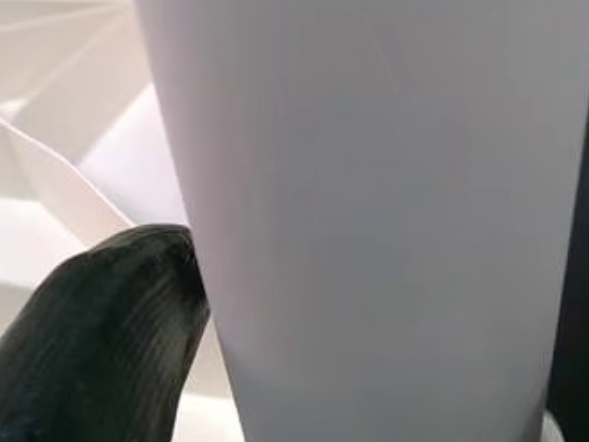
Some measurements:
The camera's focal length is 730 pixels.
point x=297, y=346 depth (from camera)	2.9 inches
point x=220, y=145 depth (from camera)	2.5 inches
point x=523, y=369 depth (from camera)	3.1 inches
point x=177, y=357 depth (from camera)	3.3 inches
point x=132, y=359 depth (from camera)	2.9 inches
